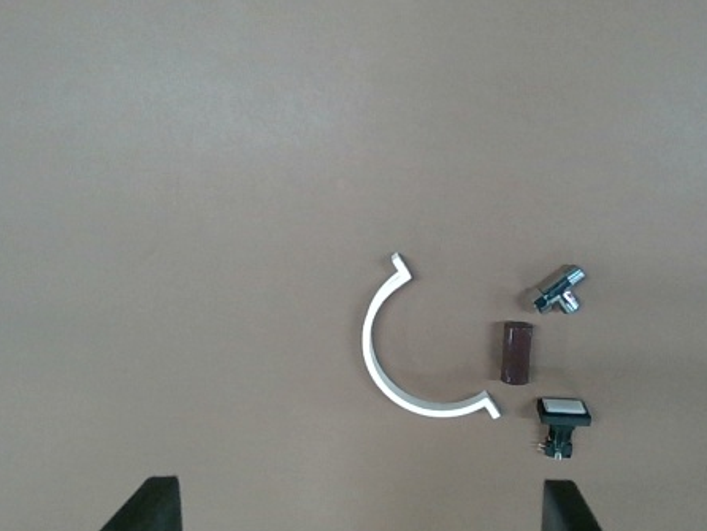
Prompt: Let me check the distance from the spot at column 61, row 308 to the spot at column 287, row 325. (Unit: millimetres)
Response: 248

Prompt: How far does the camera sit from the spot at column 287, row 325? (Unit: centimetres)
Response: 66

